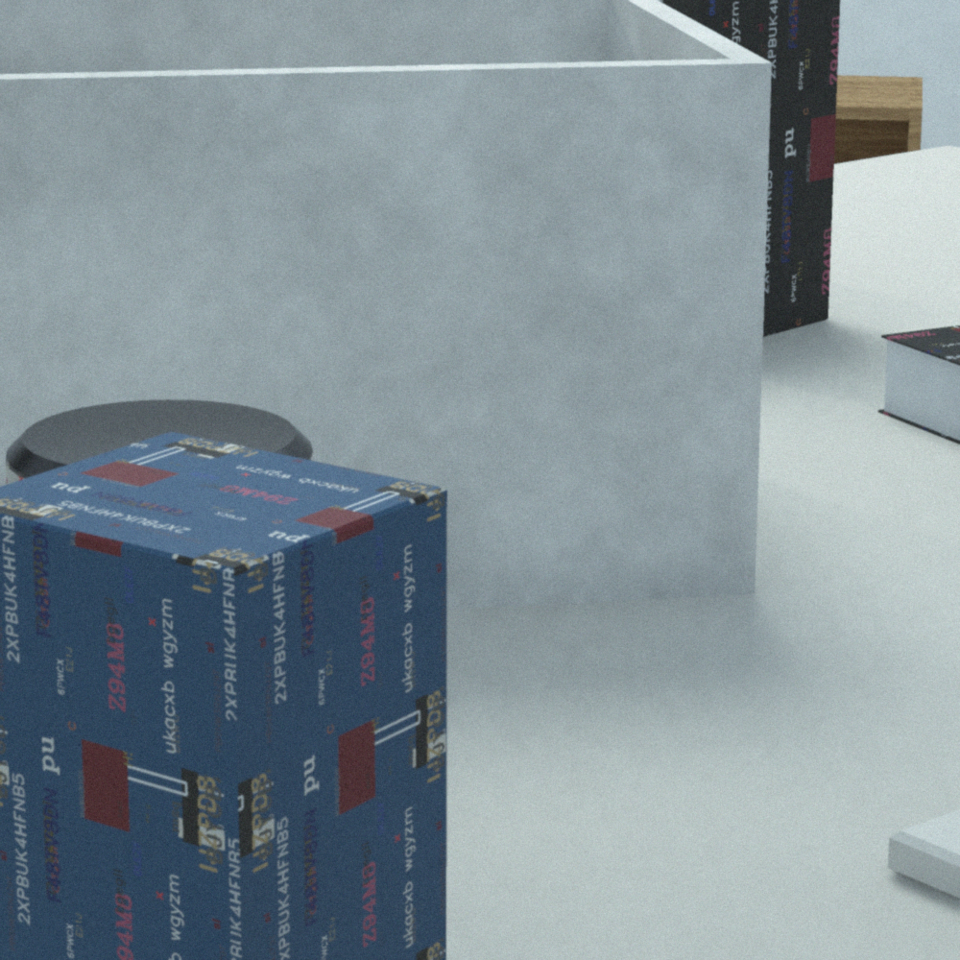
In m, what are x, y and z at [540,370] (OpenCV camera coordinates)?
(0.019, -0.034, 0.925)

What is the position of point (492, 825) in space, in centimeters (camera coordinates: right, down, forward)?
(0.3, 8.9, 77.5)

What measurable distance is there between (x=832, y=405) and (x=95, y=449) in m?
0.529

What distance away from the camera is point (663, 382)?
93.3 centimetres

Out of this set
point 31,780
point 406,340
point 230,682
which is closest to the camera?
point 230,682

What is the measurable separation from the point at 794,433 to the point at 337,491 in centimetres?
55.8

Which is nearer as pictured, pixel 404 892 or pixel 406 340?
pixel 404 892

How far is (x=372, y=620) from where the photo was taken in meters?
0.597

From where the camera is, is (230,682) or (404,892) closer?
(230,682)

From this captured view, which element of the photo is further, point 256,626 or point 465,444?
point 465,444

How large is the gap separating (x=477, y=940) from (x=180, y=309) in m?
0.266

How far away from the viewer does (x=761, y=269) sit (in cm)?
92.8

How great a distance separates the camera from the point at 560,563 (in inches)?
37.16

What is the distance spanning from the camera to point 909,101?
99.35 inches

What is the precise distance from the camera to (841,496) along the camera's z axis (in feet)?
3.490

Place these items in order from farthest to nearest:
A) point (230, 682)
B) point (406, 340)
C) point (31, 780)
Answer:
1. point (406, 340)
2. point (31, 780)
3. point (230, 682)

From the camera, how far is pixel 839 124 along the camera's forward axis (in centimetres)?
267.2

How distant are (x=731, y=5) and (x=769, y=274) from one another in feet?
0.401

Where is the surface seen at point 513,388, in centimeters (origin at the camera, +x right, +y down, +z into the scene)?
(1.0, -2.8, 92.5)

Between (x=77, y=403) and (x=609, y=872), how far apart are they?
0.251 meters

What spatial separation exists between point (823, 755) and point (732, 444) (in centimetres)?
14.8

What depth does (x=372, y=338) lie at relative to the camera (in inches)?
35.95

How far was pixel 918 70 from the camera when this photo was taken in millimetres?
3938
